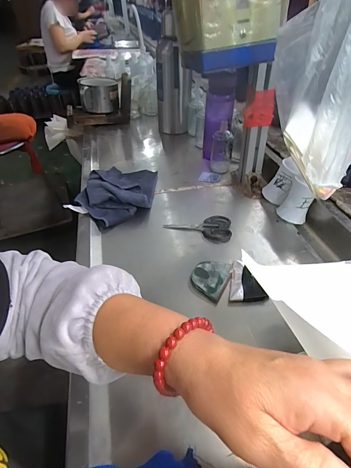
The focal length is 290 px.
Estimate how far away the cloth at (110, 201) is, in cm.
66.2
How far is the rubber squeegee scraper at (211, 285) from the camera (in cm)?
47.5
